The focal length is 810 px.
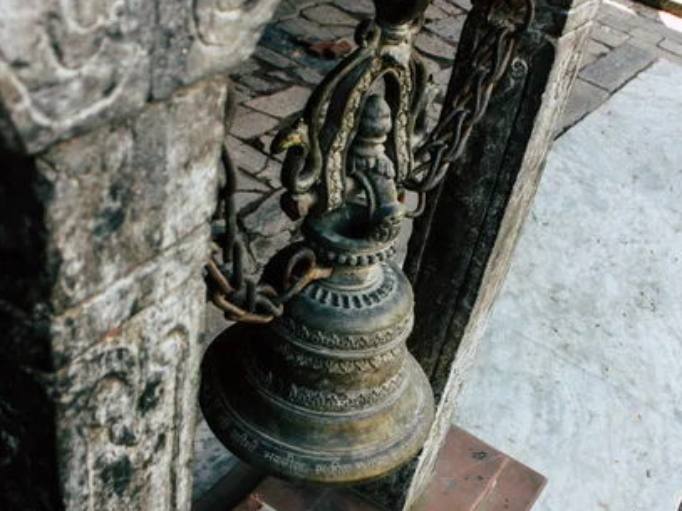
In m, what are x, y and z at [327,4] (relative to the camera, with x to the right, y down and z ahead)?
(-0.10, -1.97, 6.42)

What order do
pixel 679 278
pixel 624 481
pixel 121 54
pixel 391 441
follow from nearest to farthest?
pixel 121 54
pixel 391 441
pixel 624 481
pixel 679 278

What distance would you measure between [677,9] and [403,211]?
8.06 metres

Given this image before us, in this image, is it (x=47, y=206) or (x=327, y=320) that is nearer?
(x=47, y=206)

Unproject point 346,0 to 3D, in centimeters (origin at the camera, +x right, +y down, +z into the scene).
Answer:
(4, -204, 655)

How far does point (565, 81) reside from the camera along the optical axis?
180 centimetres

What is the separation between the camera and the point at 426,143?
5.06 feet

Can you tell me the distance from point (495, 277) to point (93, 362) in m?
1.43

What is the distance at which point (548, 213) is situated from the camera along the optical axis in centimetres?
461

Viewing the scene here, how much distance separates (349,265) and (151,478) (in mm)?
416

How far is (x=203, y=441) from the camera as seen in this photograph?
2.81 metres

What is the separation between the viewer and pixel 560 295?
408cm

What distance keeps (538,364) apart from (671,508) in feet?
2.73

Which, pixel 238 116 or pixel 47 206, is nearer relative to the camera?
pixel 47 206

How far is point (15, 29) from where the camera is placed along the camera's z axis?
582 mm

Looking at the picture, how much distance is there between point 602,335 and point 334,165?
2.97 m

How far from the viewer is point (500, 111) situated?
1.78 meters

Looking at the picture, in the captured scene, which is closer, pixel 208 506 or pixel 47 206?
pixel 47 206

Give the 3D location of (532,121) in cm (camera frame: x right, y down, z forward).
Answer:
(41, -29, 175)

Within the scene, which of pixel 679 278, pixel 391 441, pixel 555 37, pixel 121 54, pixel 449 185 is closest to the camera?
pixel 121 54

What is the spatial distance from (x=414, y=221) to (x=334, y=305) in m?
0.89

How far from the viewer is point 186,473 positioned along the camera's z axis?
1.18 meters

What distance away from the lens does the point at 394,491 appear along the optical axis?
2381 mm
